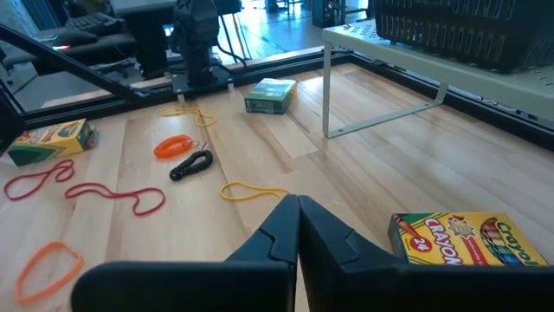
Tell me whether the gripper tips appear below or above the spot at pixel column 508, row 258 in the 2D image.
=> Above
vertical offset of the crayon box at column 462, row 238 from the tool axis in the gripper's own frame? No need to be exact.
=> Down 0.08 m
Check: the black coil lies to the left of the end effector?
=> Yes
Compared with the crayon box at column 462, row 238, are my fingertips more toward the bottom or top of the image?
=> Top
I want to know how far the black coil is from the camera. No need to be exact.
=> 0.37 m
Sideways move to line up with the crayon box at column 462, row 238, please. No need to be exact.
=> Right 0.14 m
